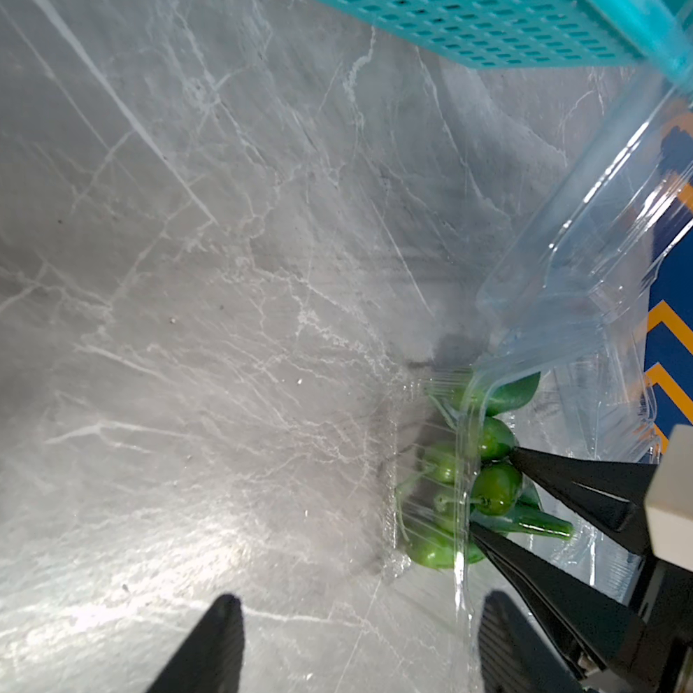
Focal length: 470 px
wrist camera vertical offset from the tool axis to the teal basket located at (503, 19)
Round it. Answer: 11 cm up
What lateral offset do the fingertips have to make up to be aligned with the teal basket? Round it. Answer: 5 cm to the right
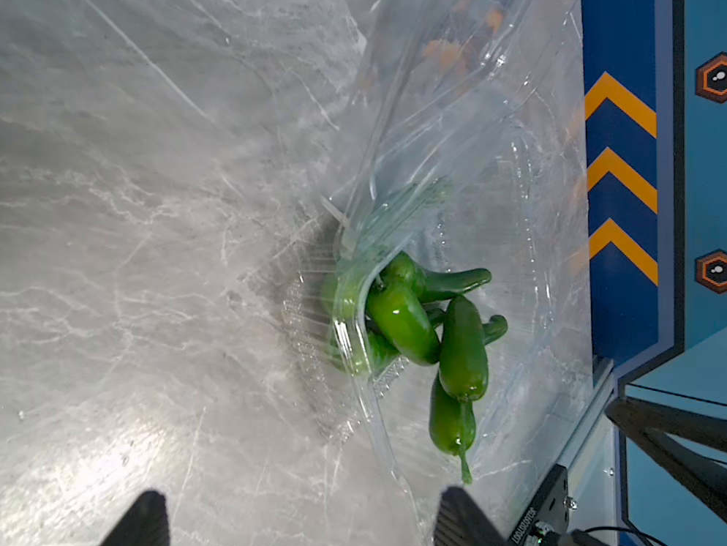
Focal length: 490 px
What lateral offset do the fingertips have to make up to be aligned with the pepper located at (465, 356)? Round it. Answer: 8 cm to the right
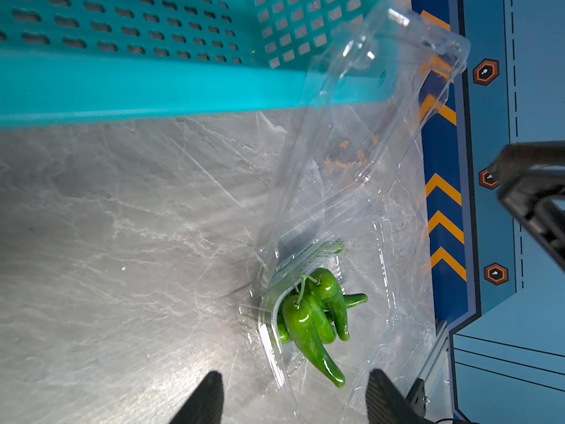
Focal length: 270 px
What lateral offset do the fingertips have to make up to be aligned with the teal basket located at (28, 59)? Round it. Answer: 5 cm to the left
